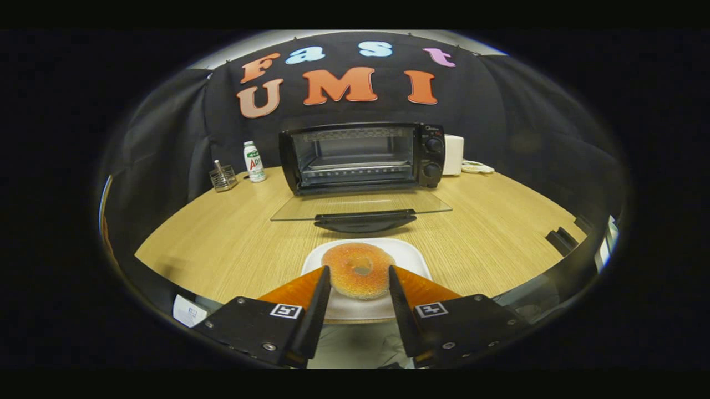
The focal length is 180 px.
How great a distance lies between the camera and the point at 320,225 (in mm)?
264

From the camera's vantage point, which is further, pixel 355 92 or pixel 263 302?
pixel 355 92

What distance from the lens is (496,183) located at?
479mm

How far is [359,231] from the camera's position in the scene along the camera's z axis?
27.2 cm

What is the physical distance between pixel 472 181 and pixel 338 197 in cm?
43.2

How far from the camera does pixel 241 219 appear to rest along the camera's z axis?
340 mm

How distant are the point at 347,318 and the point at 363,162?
0.391 meters

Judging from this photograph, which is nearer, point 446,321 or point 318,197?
point 446,321

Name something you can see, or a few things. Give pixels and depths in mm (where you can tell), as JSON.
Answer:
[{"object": "toaster oven", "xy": [361, 157], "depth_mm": 514}, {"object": "wire holder", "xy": [223, 178]}, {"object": "wooden tabletop", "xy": [222, 238], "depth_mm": 267}, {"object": "small white bottle", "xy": [253, 162], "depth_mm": 560}, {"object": "bagel", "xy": [359, 270]}, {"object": "white plate", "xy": [412, 253], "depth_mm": 222}]

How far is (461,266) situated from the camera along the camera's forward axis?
19.3 centimetres

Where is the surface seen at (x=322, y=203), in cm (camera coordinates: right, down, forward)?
(-8.6, 0.1, 40.1)

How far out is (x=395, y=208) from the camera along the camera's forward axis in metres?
0.359

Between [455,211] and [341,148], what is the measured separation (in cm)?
40.4

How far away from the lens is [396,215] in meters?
0.263

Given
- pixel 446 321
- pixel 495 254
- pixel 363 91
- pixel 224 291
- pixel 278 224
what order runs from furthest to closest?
pixel 363 91 → pixel 278 224 → pixel 495 254 → pixel 224 291 → pixel 446 321

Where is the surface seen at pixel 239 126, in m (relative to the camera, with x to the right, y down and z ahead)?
(-0.778, -0.567, 0.842)

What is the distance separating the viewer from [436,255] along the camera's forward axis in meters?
0.220

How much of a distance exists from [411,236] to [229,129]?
50.11 inches
